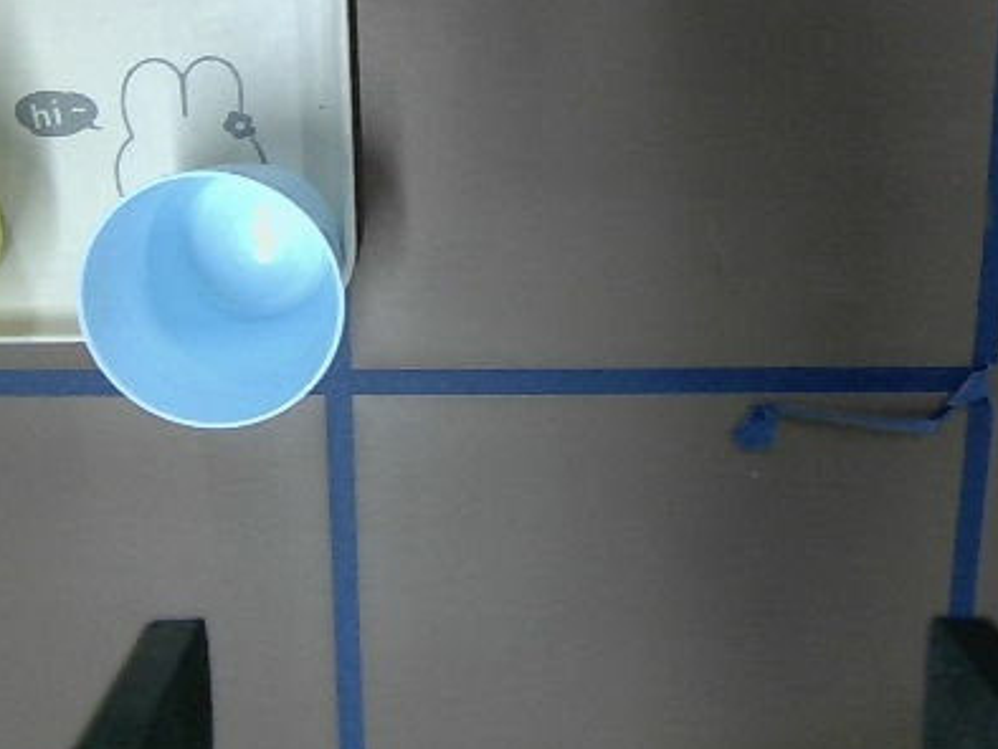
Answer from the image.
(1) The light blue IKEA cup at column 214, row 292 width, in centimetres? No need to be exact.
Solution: 8 centimetres.
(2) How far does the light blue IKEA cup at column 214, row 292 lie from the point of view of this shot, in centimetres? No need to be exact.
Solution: 40 centimetres.
